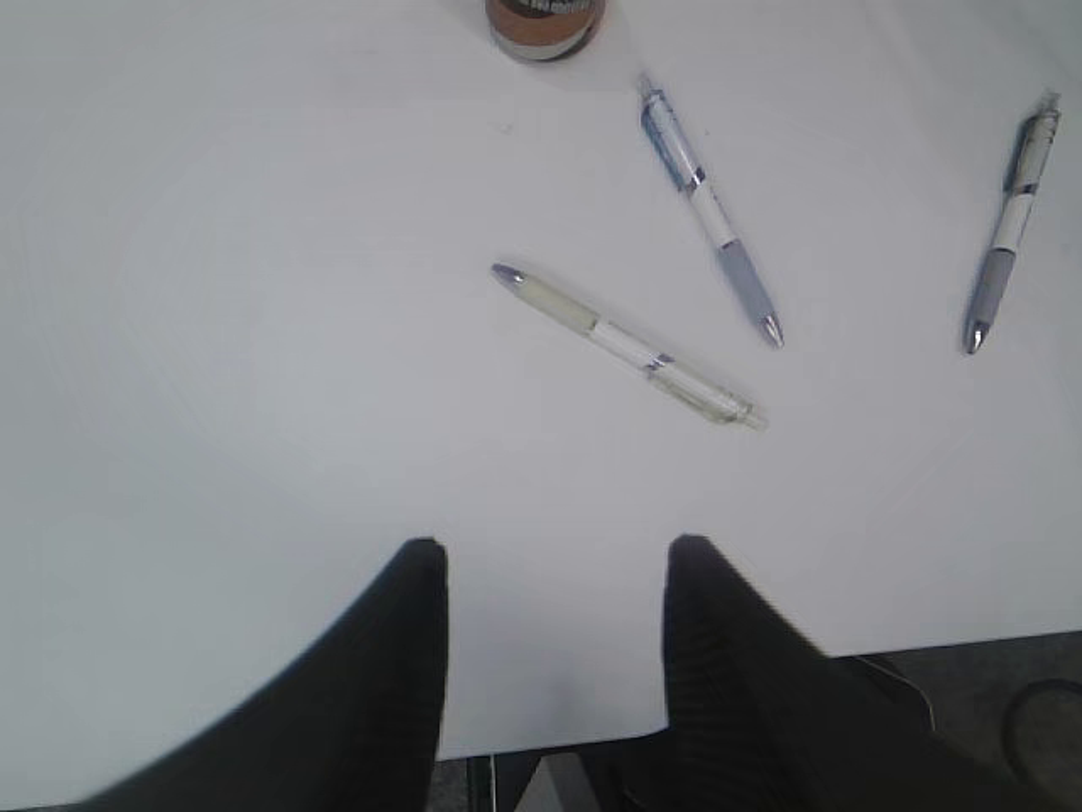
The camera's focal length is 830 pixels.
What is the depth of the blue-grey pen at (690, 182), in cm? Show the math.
Real span: about 14.5 cm
Endpoints: (639, 83), (776, 346)
Span in pixels = sqrt((776 - 639)^2 + (346 - 83)^2) = 297 px
Distance from the camera = focal length * real span / span in pixels = 830 * 14.5 / 297 = 40.5 cm
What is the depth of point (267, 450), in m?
0.365
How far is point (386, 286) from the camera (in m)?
0.382
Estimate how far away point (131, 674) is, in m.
0.347
